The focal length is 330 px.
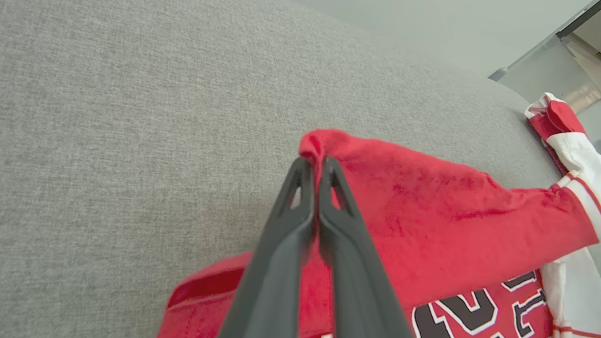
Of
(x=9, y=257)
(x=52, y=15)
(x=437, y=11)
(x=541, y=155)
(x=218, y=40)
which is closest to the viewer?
(x=9, y=257)

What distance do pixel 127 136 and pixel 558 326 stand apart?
0.33 metres

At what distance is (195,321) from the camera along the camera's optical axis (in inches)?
5.44

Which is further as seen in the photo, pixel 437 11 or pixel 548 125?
pixel 437 11

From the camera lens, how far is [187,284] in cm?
14.4

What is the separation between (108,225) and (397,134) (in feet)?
0.72

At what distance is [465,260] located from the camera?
0.685ft

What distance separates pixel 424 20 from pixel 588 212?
691 mm

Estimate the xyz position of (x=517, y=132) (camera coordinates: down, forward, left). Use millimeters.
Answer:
(-51, 440, -298)

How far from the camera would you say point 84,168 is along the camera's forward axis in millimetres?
150

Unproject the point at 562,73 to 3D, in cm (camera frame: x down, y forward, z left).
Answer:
(-86.0, 282.1, -237.3)

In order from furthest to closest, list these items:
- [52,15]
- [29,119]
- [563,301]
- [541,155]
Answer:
[541,155] > [563,301] > [52,15] > [29,119]

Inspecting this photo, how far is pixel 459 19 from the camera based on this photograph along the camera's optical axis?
2.684ft

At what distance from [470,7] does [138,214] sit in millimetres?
917

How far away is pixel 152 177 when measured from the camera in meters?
0.16

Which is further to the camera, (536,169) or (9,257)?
(536,169)

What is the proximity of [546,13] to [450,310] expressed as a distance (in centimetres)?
102.0

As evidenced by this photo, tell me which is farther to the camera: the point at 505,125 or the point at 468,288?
the point at 505,125

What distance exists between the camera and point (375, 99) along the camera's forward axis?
292mm

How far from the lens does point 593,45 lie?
3658 mm

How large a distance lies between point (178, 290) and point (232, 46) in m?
0.17

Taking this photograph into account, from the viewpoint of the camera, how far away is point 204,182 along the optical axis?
0.573ft

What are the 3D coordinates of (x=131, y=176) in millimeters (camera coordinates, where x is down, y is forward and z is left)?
(3, 159, 80)
